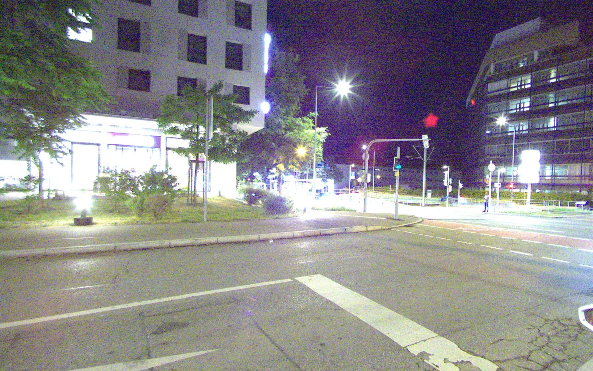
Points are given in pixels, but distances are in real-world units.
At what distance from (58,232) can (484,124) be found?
6813 centimetres

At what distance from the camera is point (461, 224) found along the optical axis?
1270 centimetres

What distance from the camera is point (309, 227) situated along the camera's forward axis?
920cm

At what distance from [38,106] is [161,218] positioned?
4850mm

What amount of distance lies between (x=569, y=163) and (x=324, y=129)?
42.5m

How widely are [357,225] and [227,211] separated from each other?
5.00 metres

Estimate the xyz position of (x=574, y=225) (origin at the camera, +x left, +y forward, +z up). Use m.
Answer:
(-12.31, 13.58, -1.62)

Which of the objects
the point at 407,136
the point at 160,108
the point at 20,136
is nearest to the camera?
the point at 20,136

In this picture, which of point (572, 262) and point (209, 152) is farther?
point (209, 152)

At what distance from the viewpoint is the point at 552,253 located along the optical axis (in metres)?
7.26

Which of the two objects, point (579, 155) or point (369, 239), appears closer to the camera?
point (369, 239)

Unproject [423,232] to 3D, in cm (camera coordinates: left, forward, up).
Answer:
(-422, 1029, -143)

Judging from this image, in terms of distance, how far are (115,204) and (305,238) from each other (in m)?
8.44

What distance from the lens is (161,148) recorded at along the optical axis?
19406 mm

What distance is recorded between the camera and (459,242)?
27.2 feet

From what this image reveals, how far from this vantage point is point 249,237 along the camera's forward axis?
309 inches

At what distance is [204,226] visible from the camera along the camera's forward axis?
27.9 ft

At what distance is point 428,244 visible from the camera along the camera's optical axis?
313 inches

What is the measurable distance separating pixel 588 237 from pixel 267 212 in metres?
10.8

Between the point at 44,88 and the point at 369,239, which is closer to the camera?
the point at 369,239

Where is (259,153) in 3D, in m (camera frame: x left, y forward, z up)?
(4.13, 32.24, 3.45)

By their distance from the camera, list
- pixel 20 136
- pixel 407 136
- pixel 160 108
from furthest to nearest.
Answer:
pixel 407 136
pixel 160 108
pixel 20 136

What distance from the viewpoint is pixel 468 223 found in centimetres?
1341
